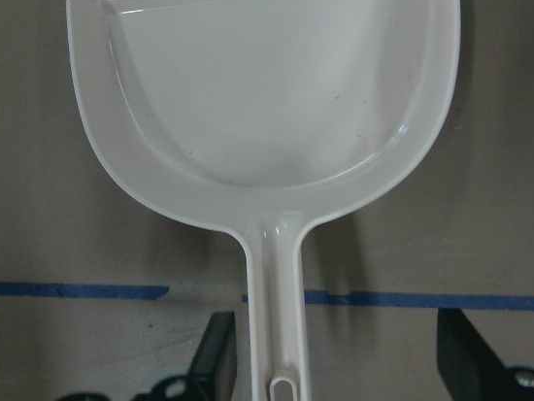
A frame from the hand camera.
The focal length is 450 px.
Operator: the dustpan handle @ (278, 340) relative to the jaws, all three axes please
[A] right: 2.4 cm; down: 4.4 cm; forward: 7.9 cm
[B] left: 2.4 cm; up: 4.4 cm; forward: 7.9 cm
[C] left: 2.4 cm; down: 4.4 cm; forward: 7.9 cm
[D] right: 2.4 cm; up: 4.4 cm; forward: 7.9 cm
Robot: C
